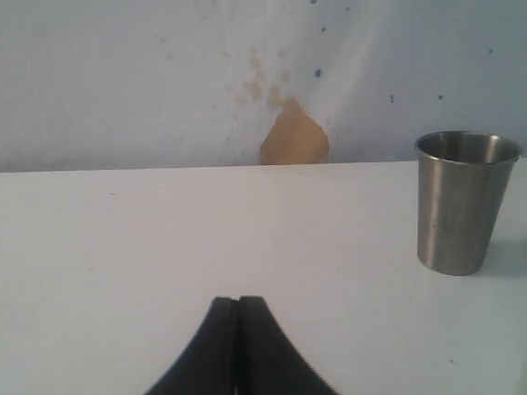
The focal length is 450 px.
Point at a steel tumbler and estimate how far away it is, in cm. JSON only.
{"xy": [464, 202], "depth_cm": 39.7}
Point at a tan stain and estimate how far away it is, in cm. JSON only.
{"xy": [293, 139], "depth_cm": 78.6}
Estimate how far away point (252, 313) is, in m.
0.105
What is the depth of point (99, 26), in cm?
72.0
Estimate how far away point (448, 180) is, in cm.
39.2
